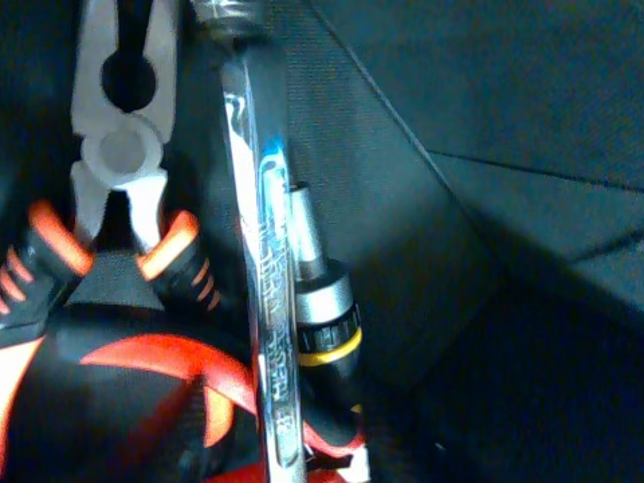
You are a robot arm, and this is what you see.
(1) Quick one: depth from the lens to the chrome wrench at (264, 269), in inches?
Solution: 3.5 inches
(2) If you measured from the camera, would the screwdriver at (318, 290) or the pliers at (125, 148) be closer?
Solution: the pliers
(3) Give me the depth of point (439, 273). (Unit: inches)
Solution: 6.5 inches
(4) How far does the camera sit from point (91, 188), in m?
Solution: 0.092 meters
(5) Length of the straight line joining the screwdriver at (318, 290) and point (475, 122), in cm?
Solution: 5.6 centimeters
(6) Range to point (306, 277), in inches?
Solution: 4.6 inches
